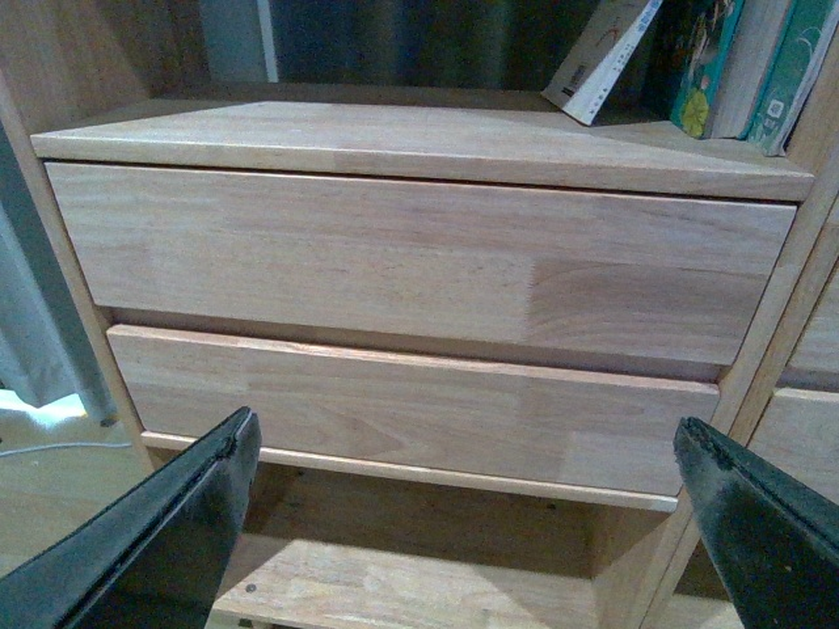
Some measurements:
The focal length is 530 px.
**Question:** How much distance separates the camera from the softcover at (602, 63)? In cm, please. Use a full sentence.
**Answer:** Seen from the camera, the softcover at (602, 63) lies at a depth of 44.5cm.

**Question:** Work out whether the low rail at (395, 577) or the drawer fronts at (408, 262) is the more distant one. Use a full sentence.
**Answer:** Given the low rail at (395, 577) and the drawer fronts at (408, 262), the farther one from the lens is the low rail.

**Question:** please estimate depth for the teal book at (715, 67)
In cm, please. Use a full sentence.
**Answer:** The distance between the lens and the teal book at (715, 67) is 38.4cm.

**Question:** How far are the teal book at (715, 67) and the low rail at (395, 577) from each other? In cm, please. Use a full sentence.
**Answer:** The distance separating the teal book at (715, 67) and the low rail at (395, 577) is roughly 72.8cm.

